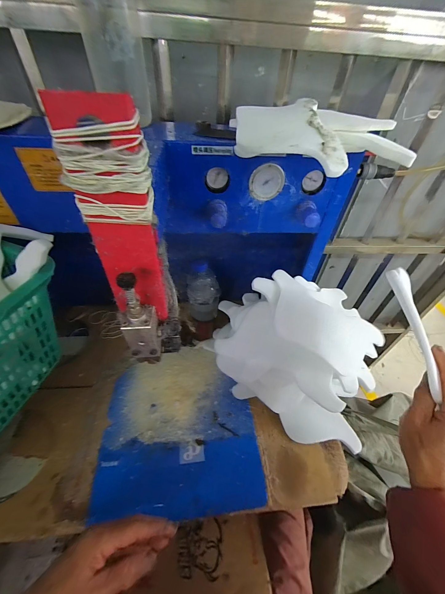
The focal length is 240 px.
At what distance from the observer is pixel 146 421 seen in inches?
19.59

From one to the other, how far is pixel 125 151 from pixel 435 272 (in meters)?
1.009

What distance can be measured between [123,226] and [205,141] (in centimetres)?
21.9

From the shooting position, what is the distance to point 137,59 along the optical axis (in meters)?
0.329

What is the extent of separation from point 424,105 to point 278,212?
364 mm

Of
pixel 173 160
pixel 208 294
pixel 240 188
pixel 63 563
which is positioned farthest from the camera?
pixel 208 294

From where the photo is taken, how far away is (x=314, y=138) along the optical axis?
12.23 inches

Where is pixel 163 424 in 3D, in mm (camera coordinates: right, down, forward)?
(-121, 258, 496)

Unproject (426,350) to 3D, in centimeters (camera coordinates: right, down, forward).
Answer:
(25.2, 6.6, 30.3)

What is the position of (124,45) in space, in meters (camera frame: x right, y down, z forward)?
(-0.124, -0.319, 0.311)

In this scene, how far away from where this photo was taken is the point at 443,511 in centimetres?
26.2

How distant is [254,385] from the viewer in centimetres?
48.1

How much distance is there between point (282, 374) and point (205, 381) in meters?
0.186

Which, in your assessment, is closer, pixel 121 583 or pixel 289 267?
pixel 121 583

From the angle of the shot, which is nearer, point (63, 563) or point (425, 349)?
point (63, 563)

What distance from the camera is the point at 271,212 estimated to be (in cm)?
44.7

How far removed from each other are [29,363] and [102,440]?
0.195m

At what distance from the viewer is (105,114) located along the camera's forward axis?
0.171 meters

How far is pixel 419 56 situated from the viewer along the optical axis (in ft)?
1.338

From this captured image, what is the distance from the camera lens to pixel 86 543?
250 mm

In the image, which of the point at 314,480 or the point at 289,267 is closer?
the point at 314,480

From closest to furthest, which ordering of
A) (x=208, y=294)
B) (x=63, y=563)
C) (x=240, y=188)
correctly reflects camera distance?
(x=63, y=563) < (x=240, y=188) < (x=208, y=294)

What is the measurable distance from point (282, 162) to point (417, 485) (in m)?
0.456
